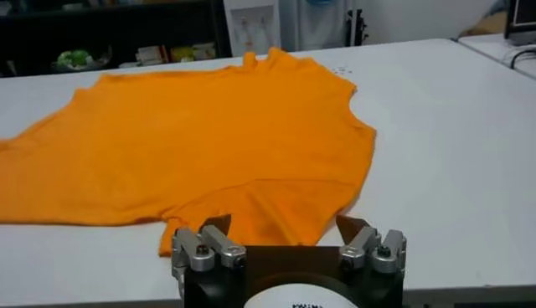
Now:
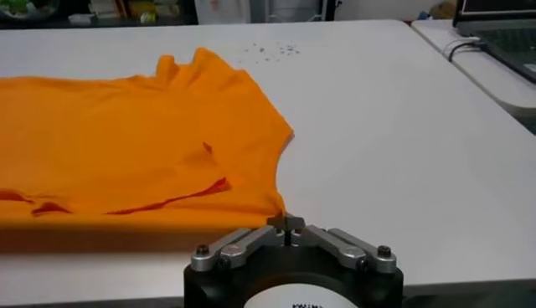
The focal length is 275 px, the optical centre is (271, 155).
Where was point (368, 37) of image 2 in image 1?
[417, 54]
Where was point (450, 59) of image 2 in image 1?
[512, 67]
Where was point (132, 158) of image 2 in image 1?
[211, 168]
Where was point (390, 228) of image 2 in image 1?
[501, 225]
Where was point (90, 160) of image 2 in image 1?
[171, 171]
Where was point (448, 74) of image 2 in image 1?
[512, 80]
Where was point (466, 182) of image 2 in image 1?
out of view
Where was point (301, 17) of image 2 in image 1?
hidden
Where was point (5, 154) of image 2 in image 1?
[95, 168]
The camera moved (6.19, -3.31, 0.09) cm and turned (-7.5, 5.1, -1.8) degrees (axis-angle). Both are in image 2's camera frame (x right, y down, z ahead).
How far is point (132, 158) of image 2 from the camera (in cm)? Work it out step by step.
In image 1: (211, 168)
Lens distortion: small
With the camera's turn undone = (211, 168) rotated by (7.5, -5.1, 1.8) degrees = (185, 129)
Shift in x = 185 - 132 = 53 px
Pixels from centre = 185 - 271 = -86 px
Depth = (focal length * move right - pixels from centre * move ahead) / shift = (275 * 6.19 - (-86) * 0.09) / 53 = (1702.25 - (-7.74)) / 53 = 1709.99 / 53 = 32.3 cm
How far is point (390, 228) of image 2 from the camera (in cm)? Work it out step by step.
In image 1: (501, 225)
Lens distortion: small
With the camera's turn undone = (501, 225) rotated by (7.5, -5.1, 1.8) degrees = (456, 191)
Shift in x = 456 - 390 = 66 px
Pixels from centre = 456 - 271 = 185 px
Depth = (focal length * move right - pixels from centre * move ahead) / shift = (275 * 6.19 - 185 * 0.09) / 66 = (1702.25 - 16.65) / 66 = 1685.6 / 66 = 25.5 cm
